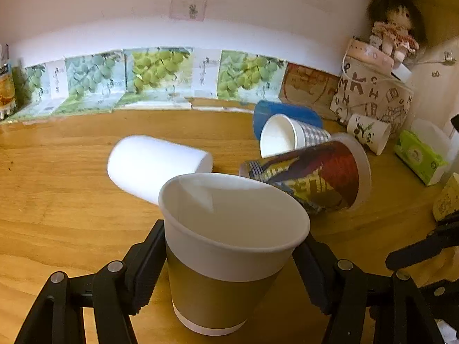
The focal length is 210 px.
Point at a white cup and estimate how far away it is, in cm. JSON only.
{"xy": [140, 165], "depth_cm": 17.4}
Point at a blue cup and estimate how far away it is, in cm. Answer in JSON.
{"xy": [264, 110], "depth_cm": 30.3}
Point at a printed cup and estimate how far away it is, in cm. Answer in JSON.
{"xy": [215, 261], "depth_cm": 7.0}
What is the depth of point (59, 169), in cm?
21.4
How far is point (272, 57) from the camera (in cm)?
43.5
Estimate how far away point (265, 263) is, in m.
0.073
